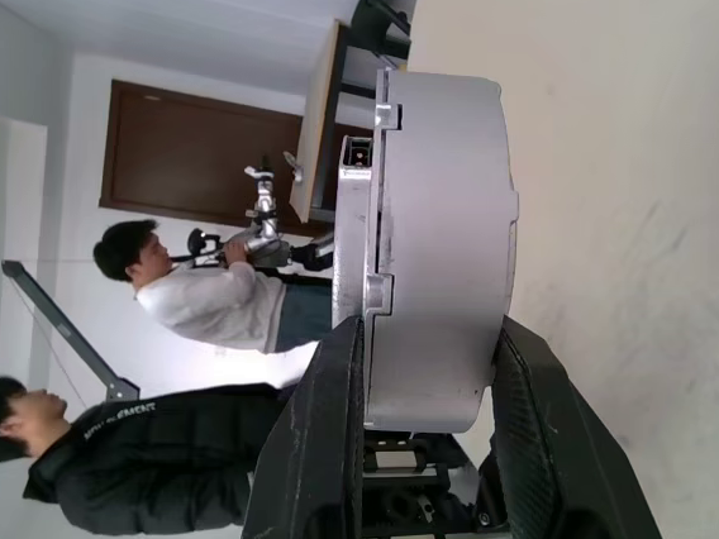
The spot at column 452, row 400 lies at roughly 3.9in from the camera.
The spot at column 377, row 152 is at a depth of 3.6in.
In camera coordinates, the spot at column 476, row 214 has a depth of 3.5in.
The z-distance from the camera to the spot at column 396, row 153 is 3.6in.
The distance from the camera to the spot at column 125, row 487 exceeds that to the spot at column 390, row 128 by 33.0in.
